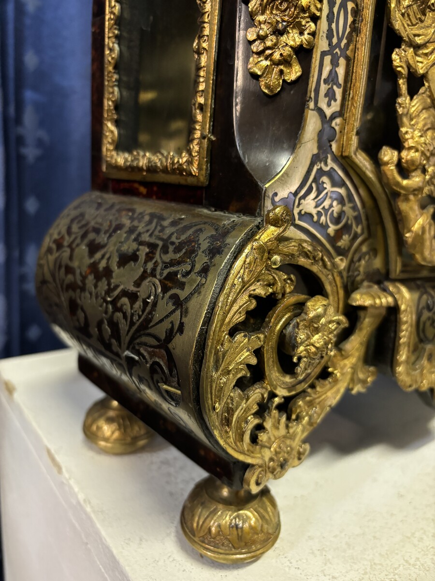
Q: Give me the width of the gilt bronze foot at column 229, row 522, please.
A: 4.6cm
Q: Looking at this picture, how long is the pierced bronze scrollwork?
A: 12.2cm
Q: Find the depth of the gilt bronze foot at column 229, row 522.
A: 31.8cm
